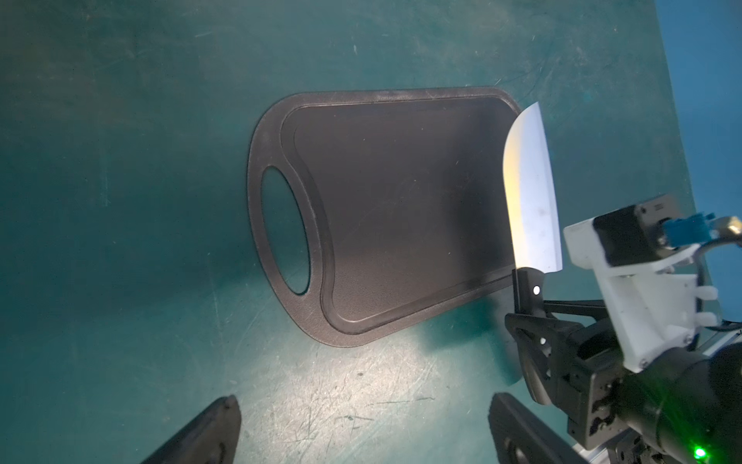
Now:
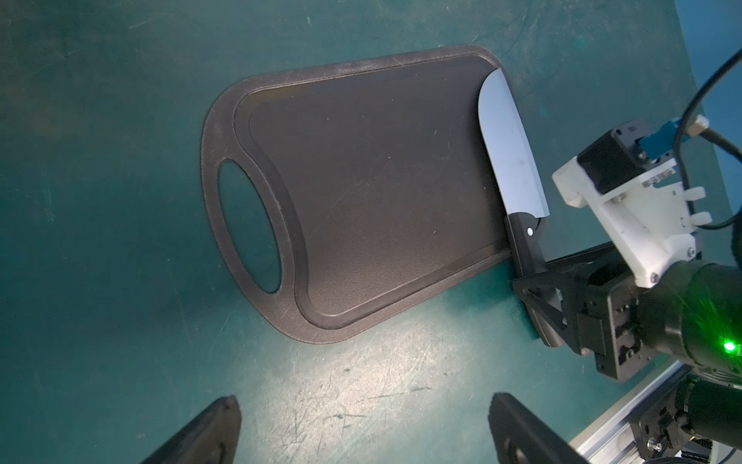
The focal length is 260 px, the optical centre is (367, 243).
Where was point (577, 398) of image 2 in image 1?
[562, 420]
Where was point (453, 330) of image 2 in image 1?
[458, 346]
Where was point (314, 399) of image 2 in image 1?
[328, 399]
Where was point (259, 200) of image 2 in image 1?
[296, 206]
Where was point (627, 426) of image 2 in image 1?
[605, 452]
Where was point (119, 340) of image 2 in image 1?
[155, 325]
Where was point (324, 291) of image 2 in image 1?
[346, 298]
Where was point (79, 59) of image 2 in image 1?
[149, 59]
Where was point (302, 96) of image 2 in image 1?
[343, 116]
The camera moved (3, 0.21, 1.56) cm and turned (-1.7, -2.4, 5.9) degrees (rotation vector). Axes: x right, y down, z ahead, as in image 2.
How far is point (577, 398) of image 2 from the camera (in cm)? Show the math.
Same point in image 1: (562, 420)
Lens distortion: small, but non-square pixels can throw off triangulation
Depth ≈ 28.2 cm
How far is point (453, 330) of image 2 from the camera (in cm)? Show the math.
Same point in image 1: (458, 346)
Lens distortion: small, but non-square pixels can throw off triangulation
Depth ≈ 24.0 cm
